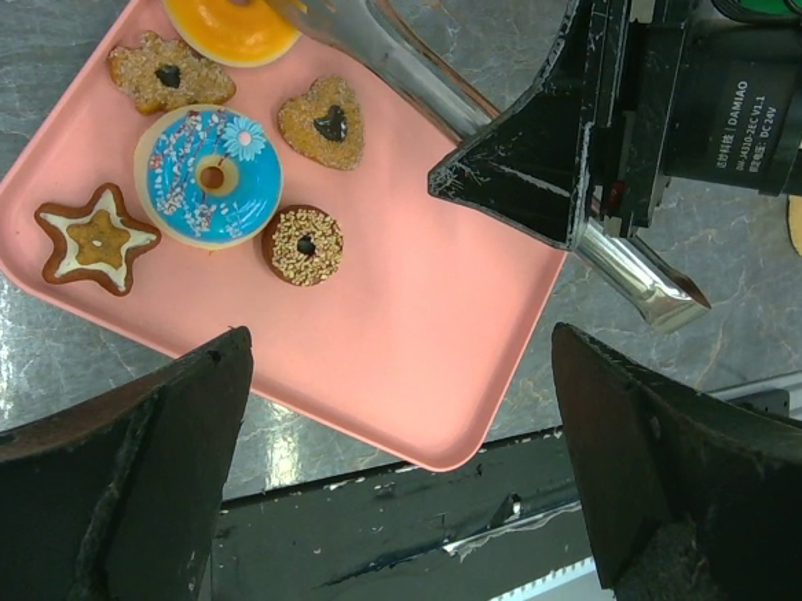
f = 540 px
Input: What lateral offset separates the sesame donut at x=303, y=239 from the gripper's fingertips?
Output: Roughly 5.4 centimeters left for the sesame donut at x=303, y=239.
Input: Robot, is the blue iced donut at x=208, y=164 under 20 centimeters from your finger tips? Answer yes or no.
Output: Yes.
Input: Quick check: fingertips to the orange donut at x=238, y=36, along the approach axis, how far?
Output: The orange donut at x=238, y=36 is 17.2 centimeters ahead.
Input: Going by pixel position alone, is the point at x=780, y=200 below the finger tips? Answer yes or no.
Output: No.
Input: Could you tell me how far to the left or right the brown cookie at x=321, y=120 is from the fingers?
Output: 4.5 centimeters left, more or less.
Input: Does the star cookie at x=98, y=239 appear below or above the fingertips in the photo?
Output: In the photo, the star cookie at x=98, y=239 is above the fingertips.
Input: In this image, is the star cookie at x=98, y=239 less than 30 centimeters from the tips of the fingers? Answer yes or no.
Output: Yes.
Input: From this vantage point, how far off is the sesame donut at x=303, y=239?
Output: About 29.3 centimeters from the camera.
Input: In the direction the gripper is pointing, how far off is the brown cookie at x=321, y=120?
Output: 17.4 centimeters more.
